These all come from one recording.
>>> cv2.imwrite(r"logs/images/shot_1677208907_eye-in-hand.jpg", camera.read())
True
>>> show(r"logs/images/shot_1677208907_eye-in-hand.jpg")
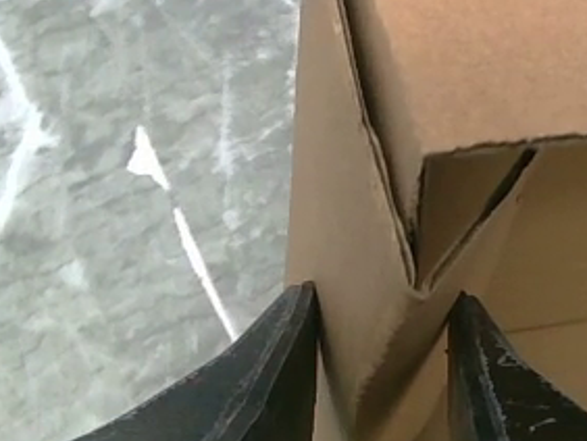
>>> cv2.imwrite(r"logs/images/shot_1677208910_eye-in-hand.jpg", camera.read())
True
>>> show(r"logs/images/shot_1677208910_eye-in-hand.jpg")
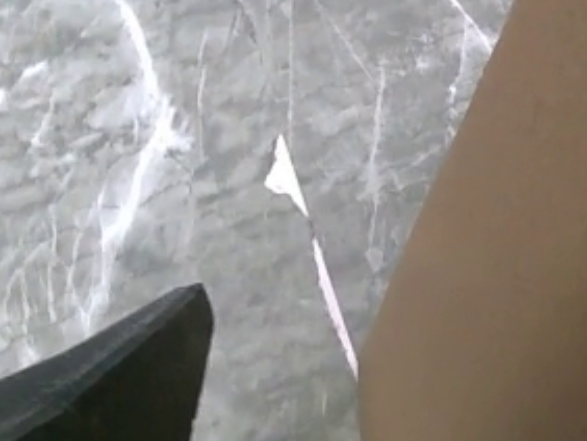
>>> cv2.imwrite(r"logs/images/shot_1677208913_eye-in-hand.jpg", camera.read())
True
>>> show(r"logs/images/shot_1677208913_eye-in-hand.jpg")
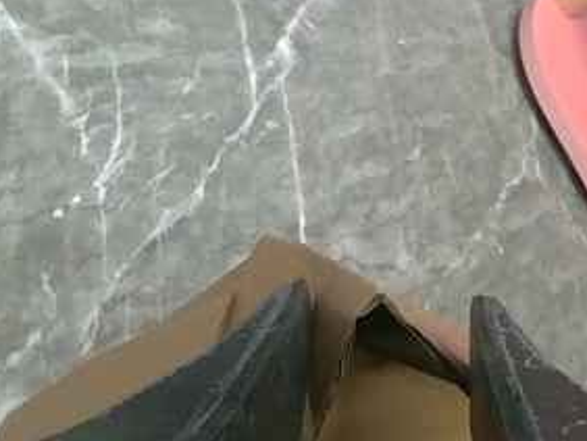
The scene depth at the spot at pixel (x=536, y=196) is 56.5 centimeters.
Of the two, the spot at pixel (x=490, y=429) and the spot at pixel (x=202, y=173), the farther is the spot at pixel (x=202, y=173).
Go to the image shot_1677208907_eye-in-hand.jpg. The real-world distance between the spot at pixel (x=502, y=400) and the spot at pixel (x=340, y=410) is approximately 5.9 centimeters.
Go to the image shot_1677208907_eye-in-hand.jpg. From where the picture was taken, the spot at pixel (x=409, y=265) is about 9.5 centimeters away.
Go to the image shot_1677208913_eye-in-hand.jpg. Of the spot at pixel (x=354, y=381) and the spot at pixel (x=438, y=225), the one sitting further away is the spot at pixel (x=438, y=225).
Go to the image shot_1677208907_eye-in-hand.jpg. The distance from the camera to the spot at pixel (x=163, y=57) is 32.2 centimeters.
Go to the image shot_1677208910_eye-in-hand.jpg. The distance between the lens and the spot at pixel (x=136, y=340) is 12.1 centimeters.
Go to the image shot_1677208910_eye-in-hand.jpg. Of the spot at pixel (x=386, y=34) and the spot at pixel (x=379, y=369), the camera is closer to the spot at pixel (x=379, y=369).
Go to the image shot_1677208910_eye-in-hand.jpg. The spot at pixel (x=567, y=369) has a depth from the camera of 8.3 centimeters.
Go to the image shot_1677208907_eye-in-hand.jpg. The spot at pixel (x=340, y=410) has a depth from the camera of 14.7 centimeters.
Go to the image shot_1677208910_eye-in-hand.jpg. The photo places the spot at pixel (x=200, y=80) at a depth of 27.0 centimeters.
